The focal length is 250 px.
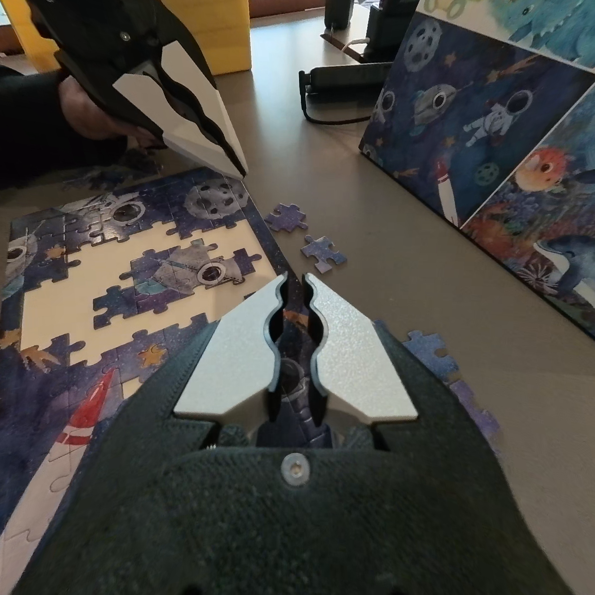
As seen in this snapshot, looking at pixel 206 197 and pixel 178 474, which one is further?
pixel 206 197

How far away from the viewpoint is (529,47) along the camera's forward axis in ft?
0.53

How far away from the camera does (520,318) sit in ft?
0.60

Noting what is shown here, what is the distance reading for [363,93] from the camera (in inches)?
14.09

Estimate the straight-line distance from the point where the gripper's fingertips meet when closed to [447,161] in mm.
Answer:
180

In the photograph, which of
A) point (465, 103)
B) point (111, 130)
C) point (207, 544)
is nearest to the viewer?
point (207, 544)

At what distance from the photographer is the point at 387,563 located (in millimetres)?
39

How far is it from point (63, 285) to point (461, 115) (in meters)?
0.35

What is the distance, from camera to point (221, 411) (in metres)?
0.06

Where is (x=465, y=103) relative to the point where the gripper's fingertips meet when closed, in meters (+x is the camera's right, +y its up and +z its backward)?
(0.133, 0.139, -0.045)

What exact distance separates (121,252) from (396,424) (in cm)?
24.7

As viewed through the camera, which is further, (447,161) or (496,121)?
(447,161)

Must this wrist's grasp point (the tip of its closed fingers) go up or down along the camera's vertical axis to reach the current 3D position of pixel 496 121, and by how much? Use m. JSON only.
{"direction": "up", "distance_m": 0.116}

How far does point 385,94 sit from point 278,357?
29.0 centimetres

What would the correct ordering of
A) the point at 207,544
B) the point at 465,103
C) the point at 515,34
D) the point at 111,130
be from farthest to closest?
the point at 111,130 > the point at 465,103 > the point at 515,34 > the point at 207,544

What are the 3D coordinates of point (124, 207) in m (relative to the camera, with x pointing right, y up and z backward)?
(-0.170, 0.088, -0.245)

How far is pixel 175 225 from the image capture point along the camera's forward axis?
9.20 inches

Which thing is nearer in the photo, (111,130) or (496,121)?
(496,121)

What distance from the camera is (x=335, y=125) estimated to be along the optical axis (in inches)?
12.59

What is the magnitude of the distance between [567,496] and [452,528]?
0.16m

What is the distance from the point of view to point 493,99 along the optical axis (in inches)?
7.23

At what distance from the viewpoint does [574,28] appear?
0.482ft

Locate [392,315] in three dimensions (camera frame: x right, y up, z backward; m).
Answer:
(0.071, -0.013, -0.186)

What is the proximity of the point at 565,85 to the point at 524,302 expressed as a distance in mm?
140

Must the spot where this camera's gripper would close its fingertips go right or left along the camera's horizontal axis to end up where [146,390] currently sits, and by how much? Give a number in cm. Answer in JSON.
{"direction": "left", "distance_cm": 4.2}

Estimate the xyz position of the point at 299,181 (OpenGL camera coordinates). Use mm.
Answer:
(2, 123, -265)

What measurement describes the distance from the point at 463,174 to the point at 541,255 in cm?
8.7
